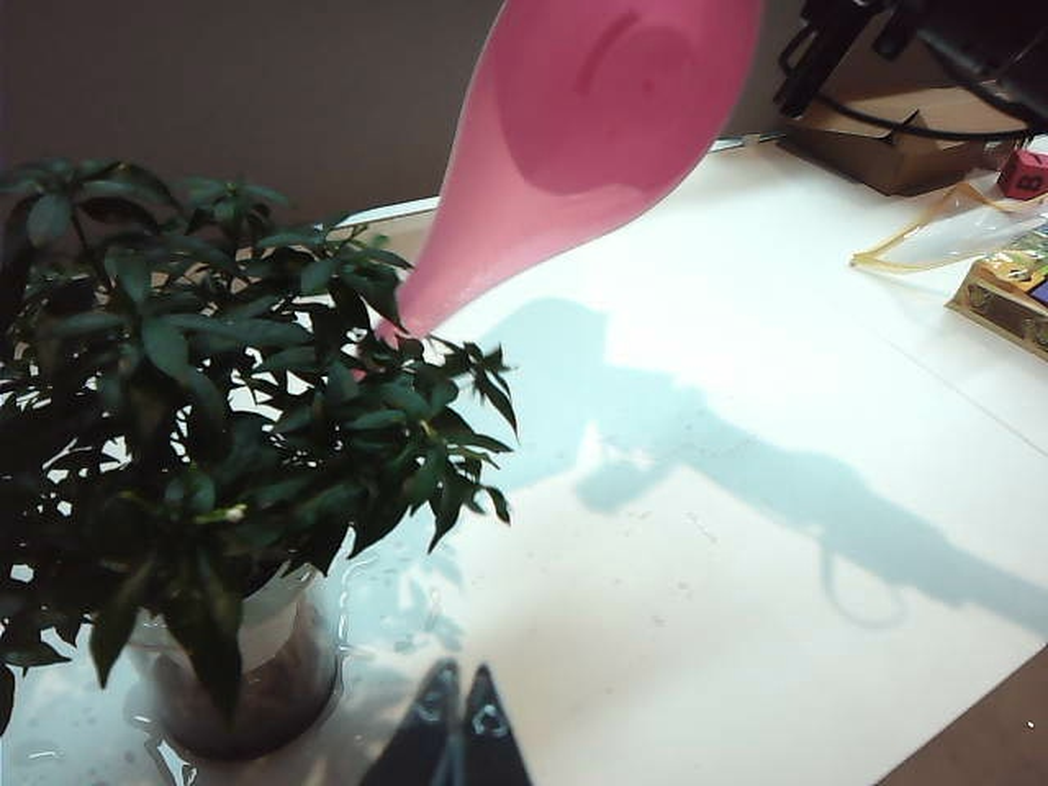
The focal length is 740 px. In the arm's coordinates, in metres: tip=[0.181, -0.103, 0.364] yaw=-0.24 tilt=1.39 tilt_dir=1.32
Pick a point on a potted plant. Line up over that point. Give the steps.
Potted plant: pixel (215, 411)
Where the gripper would land: below the image
Offset right in the image: about -0.078 m
Offset up in the image: about 0.105 m
Image right, in the arm's axes = (cos(yaw), sin(yaw)) = (cos(-0.24), sin(-0.24)) = (0.971, -0.238)
Image up, in the arm's axes = (-sin(yaw), cos(yaw)) = (0.238, 0.971)
Move = offset right * image right + offset up * image up = -0.078 * (0.971, -0.238) + 0.105 * (0.238, 0.971) = (-0.051, 0.121) m
New position = tip + move = (0.181, -0.103) + (-0.051, 0.121) = (0.130, 0.018) m
Length of the move = sqrt((-0.051)^2 + 0.121^2) = 0.131 m
Lined up to begin with (within 0.02 m)? 0.131 >= 0.02, so no
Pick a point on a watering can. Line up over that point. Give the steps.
Watering can: pixel (590, 115)
Where the gripper would land: below the image
Offset right in the image: about 0.034 m
Offset up in the image: about 0.324 m
Image right, in the arm's axes = (cos(yaw), sin(yaw)) = (cos(-0.24), sin(-0.24)) = (0.971, -0.238)
Image up, in the arm's axes = (-sin(yaw), cos(yaw)) = (0.238, 0.971)
Move = offset right * image right + offset up * image up = 0.034 * (0.971, -0.238) + 0.324 * (0.238, 0.971) = (0.110, 0.307) m
New position = tip + move = (0.181, -0.103) + (0.110, 0.307) = (0.291, 0.204) m
Length of the move = sqrt(0.110^2 + 0.307^2) = 0.326 m
Lined up to begin with (within 0.02 m)? 0.326 >= 0.02, so no
